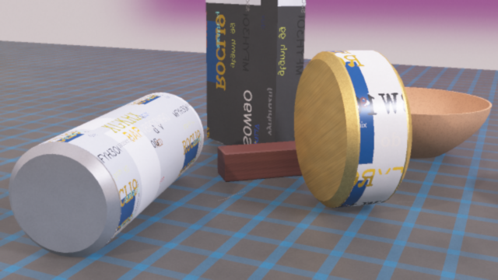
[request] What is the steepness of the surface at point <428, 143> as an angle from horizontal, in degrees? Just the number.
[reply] 48
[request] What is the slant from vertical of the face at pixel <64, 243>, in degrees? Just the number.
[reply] 0
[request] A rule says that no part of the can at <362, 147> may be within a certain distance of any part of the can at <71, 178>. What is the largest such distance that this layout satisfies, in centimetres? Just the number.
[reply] 5.7
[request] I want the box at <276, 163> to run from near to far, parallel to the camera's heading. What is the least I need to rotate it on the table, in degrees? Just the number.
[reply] 73
